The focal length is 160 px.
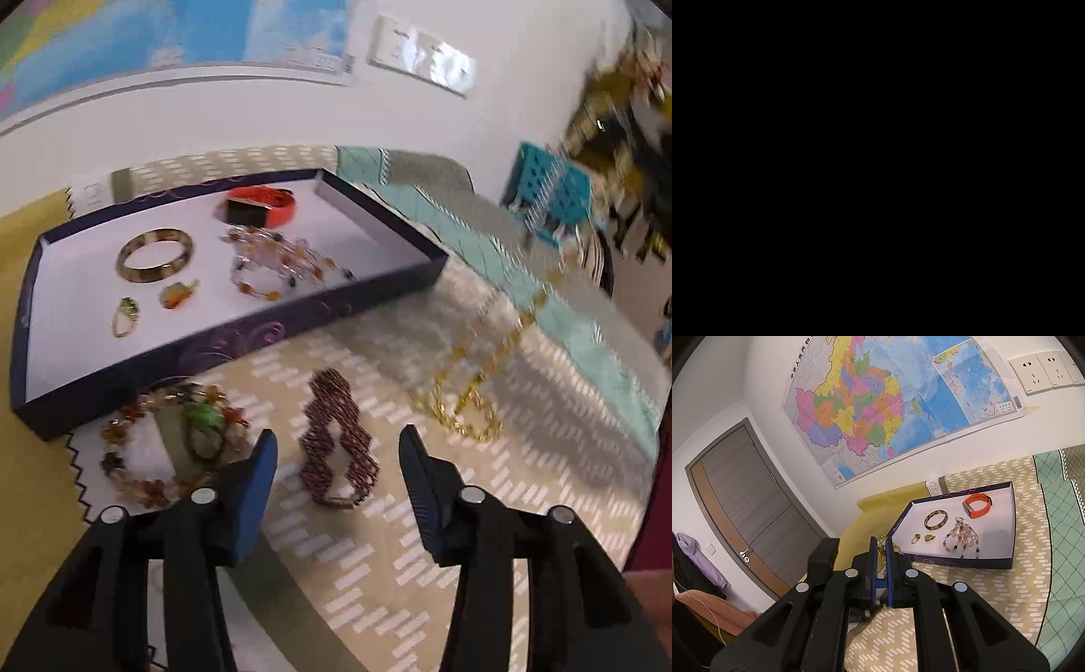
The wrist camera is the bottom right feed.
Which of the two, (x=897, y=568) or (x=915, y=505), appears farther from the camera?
(x=915, y=505)

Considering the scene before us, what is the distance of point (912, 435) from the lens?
0.433 m

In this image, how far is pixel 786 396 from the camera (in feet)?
2.045

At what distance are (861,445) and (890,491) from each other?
21.5 cm

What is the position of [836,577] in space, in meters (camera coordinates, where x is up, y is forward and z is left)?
(-0.037, 0.071, 0.022)

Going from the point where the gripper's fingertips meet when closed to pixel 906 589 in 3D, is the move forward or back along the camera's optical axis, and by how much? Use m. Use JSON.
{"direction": "back", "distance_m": 0.060}

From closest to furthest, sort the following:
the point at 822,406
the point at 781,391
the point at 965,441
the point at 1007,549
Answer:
the point at 1007,549 → the point at 965,441 → the point at 822,406 → the point at 781,391

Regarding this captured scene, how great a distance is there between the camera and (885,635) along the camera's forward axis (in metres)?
0.195

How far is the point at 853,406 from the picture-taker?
472 millimetres

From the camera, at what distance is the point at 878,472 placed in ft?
2.040

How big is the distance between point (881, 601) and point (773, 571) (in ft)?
5.084

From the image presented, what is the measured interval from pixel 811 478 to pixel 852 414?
70.9 centimetres

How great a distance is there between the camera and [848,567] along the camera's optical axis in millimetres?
438

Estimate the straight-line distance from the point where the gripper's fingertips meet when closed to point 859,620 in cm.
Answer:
13.4

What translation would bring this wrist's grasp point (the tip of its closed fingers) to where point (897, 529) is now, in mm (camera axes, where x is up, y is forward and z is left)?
(-38, 293, -47)

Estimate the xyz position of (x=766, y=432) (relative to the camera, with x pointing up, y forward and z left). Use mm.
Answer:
(667, 1125, 1098)

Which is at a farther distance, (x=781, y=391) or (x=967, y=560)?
(x=781, y=391)

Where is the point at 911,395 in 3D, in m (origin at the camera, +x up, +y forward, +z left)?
(0.283, 0.345, -0.084)

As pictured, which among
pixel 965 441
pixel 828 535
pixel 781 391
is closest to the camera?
pixel 965 441

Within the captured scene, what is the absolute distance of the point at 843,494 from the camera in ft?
3.017

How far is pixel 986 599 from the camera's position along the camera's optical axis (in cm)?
15.4

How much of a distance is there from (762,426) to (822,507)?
102.5cm

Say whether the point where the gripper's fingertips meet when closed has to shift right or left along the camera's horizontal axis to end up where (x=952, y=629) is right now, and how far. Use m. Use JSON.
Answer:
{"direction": "right", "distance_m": 0.031}

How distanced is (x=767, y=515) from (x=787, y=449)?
0.687m

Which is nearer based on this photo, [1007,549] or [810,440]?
[1007,549]

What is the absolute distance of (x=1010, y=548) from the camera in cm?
18.3

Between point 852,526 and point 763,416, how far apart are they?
4.153ft
